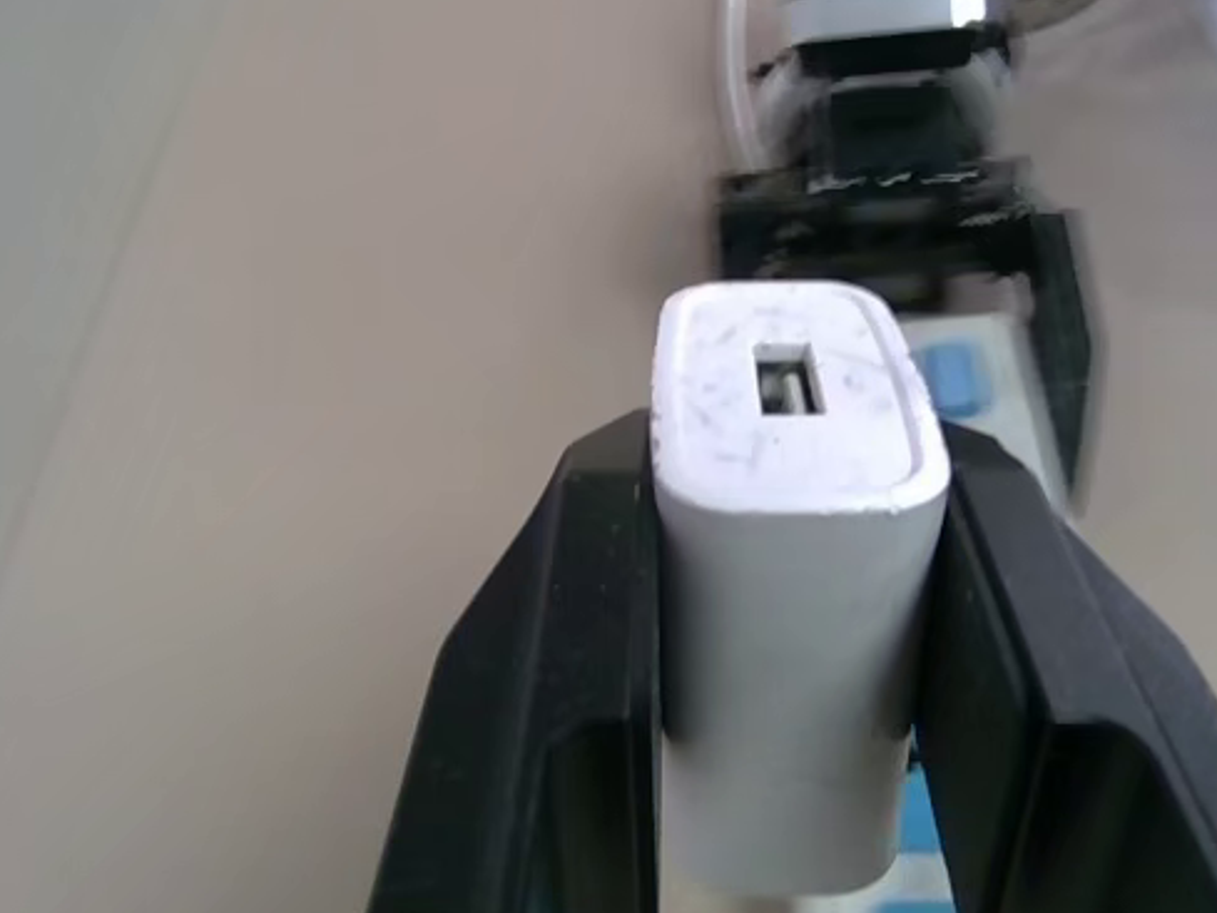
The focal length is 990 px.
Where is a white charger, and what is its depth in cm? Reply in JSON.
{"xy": [782, 590], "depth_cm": 7.1}
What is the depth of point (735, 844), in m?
0.086
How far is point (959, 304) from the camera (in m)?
0.250
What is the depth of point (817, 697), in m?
0.076
